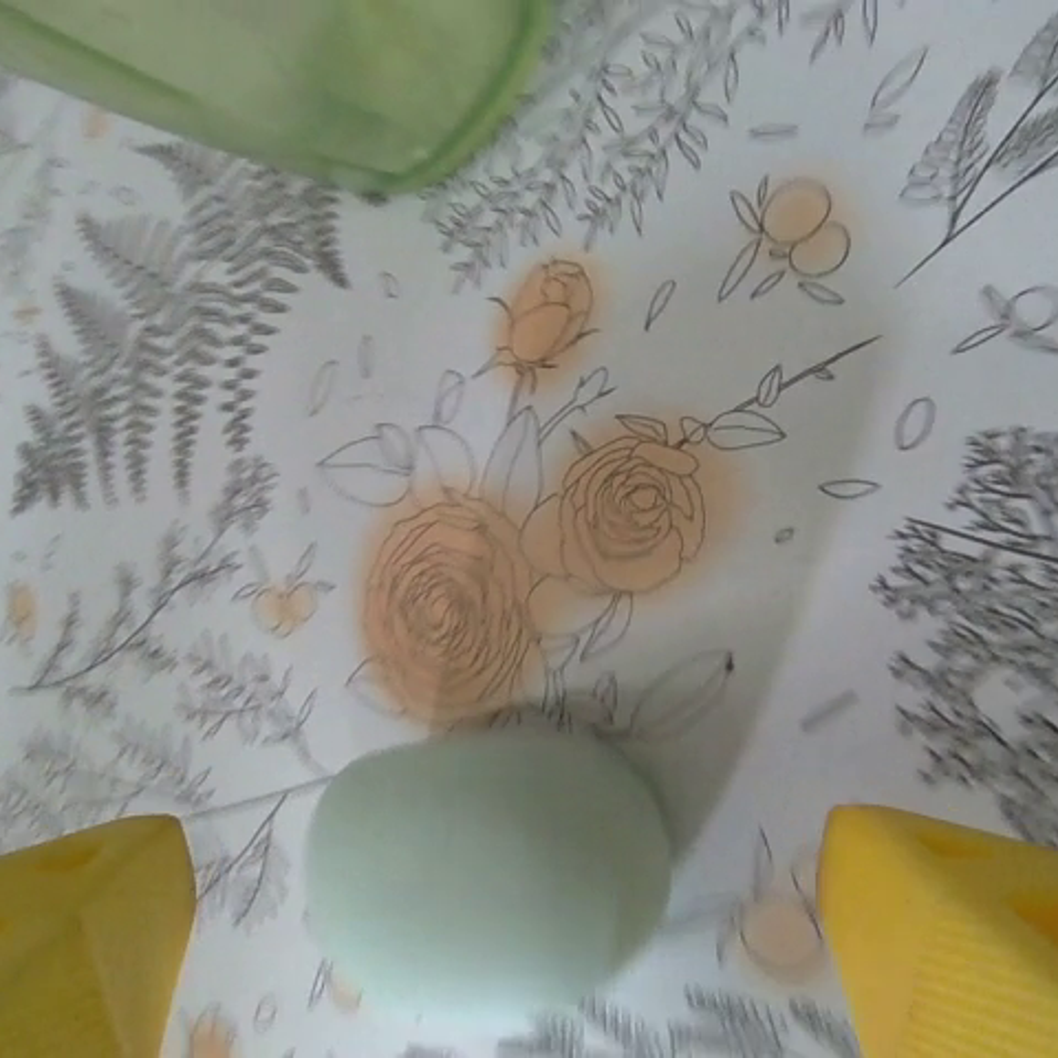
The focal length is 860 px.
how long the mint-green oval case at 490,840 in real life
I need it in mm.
59 millimeters
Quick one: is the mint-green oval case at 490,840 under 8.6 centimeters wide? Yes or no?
yes
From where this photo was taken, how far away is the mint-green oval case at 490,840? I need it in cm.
12.2 centimeters
